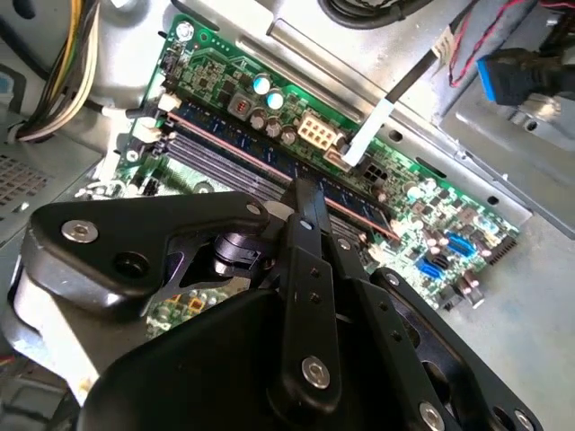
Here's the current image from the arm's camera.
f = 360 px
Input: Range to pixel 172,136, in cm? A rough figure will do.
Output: 19 cm
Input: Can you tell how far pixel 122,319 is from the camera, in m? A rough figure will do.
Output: 0.07 m
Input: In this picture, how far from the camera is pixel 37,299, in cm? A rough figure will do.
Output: 7 cm
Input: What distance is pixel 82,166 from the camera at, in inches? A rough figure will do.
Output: 7 in
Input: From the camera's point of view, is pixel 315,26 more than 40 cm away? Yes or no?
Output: no
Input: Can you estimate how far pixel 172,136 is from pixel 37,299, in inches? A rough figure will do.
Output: 5 in
